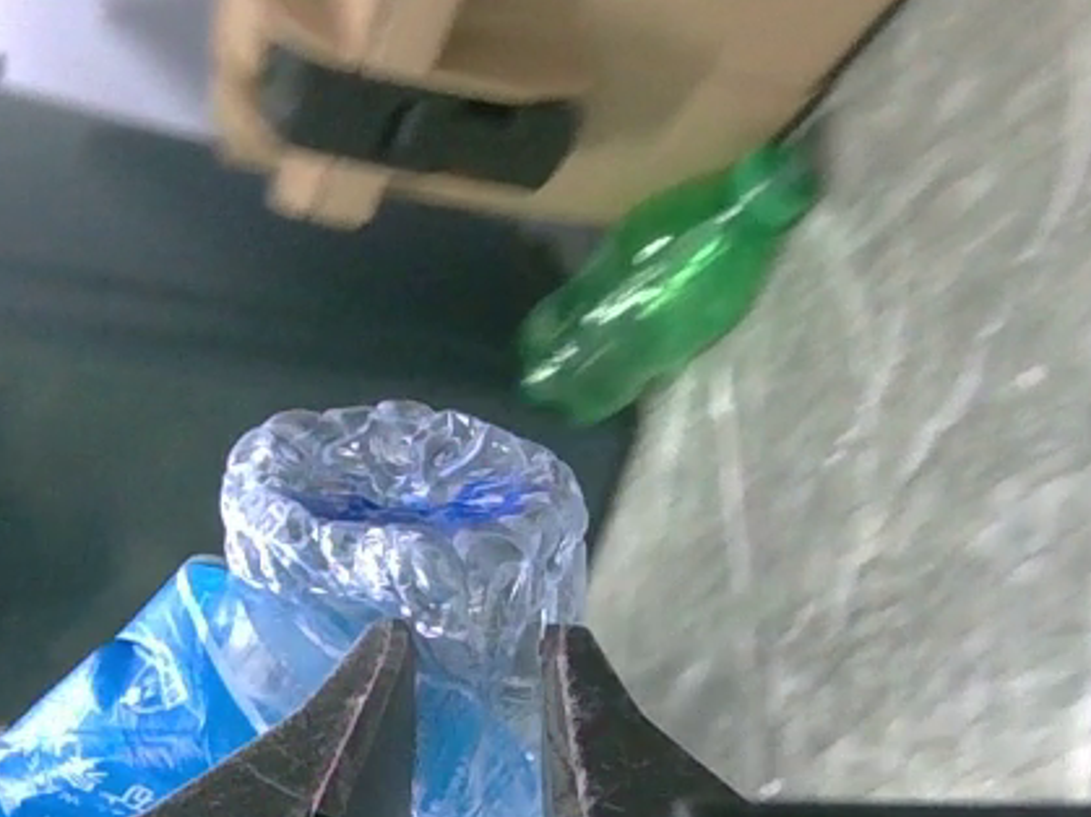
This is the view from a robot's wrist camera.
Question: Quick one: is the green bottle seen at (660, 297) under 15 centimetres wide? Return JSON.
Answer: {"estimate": true}

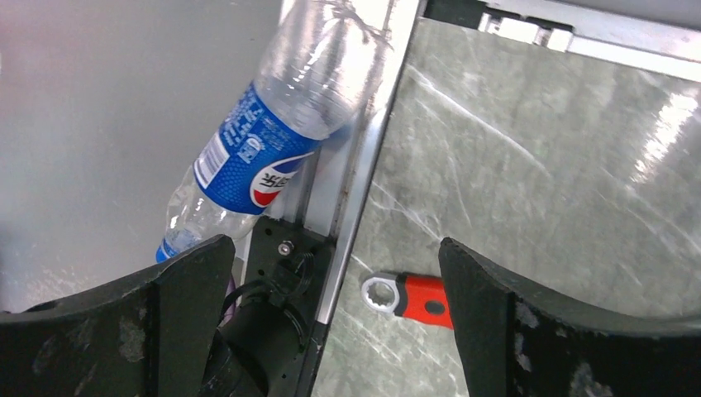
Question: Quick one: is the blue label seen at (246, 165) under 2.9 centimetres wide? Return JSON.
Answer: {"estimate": false}

